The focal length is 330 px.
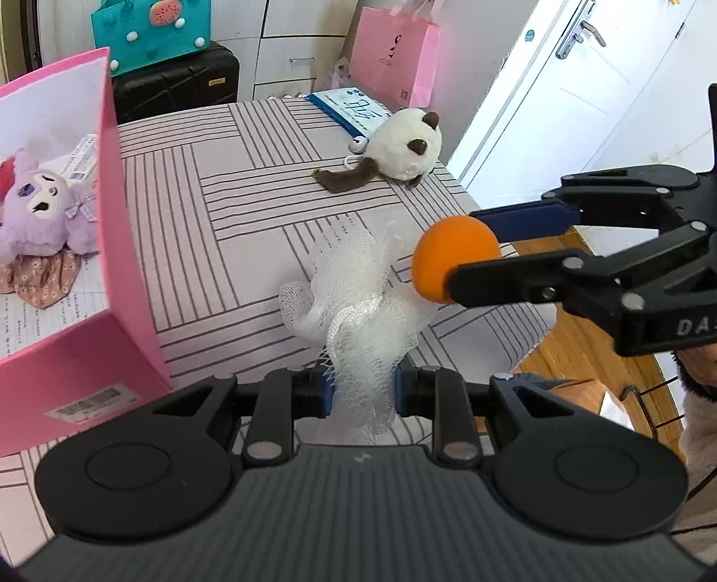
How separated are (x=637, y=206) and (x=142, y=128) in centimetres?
42.9

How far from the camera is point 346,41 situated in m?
1.018

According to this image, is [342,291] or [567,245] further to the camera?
[567,245]

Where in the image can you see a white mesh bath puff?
(359, 299)

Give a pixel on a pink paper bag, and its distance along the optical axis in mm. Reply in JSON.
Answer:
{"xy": [394, 58], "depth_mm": 801}

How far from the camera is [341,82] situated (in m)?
1.058

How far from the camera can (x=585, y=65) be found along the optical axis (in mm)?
679

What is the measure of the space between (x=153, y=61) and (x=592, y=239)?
1913mm

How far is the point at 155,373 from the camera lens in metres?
0.133

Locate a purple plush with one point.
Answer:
(41, 215)

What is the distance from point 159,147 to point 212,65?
1.900 ft

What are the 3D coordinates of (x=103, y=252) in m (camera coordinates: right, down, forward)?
(-0.093, -0.009, 0.094)

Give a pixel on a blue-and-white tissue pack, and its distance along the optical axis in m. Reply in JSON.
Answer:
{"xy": [350, 110], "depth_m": 0.378}

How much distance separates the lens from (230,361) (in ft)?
0.636

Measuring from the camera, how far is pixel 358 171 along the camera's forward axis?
1.018 feet

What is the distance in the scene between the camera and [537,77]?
68.3 cm

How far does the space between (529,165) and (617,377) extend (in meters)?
1.013

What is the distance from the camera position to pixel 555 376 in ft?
3.363

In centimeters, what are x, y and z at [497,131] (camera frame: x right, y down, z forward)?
(38.8, -41.5, 83.6)

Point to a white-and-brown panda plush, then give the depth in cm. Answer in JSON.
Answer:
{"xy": [403, 147], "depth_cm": 30.1}

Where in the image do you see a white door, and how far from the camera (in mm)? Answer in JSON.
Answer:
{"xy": [560, 89], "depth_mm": 753}

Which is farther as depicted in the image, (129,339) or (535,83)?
(535,83)

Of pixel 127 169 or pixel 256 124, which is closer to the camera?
pixel 127 169
